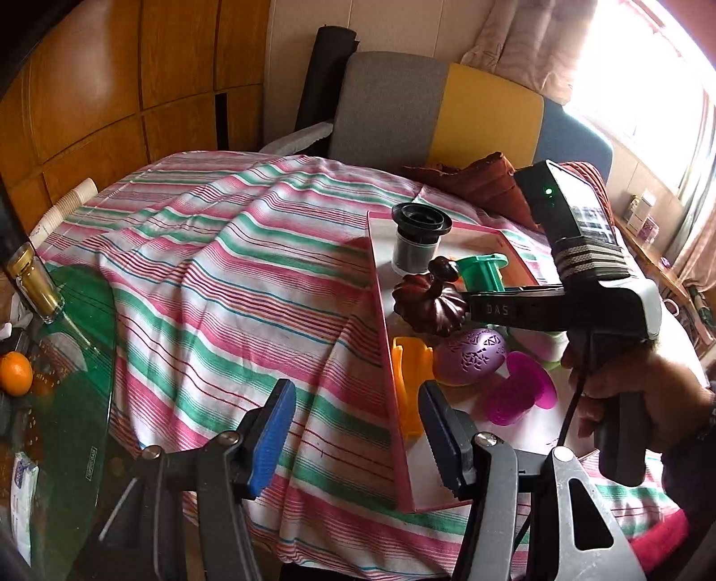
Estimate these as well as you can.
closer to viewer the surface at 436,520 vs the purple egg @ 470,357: The surface at 436,520
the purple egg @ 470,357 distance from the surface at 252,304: 18.9 cm
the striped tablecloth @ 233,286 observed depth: 25.1 cm
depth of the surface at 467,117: 71.9 cm
